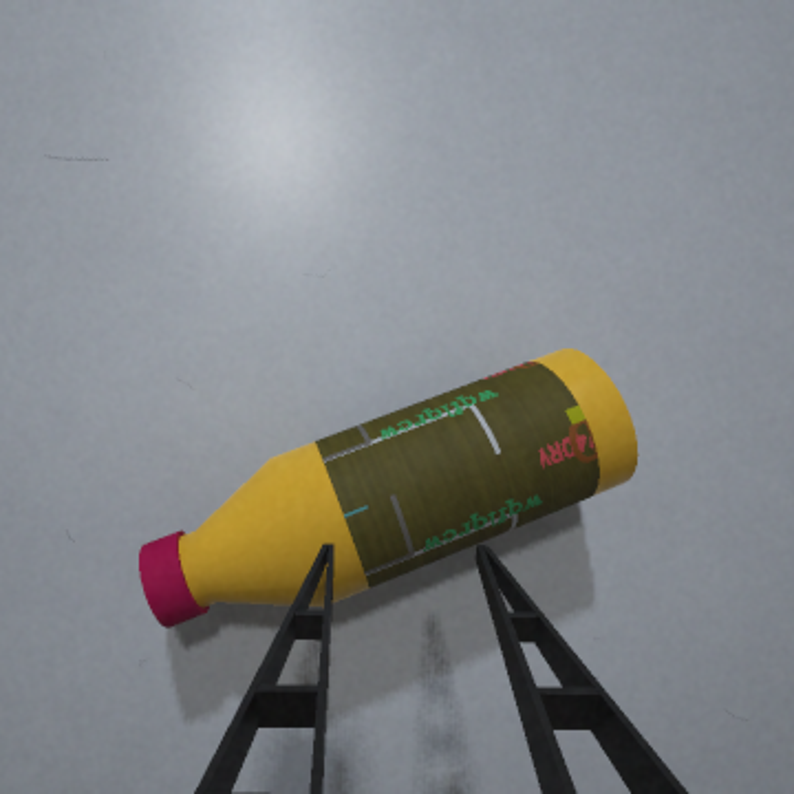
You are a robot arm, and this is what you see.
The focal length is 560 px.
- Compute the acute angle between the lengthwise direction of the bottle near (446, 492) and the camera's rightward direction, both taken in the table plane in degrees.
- 20 deg
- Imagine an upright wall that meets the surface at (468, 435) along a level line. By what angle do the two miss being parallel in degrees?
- 61 deg
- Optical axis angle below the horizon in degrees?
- 79 deg
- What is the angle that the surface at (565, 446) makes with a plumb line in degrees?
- 88 deg
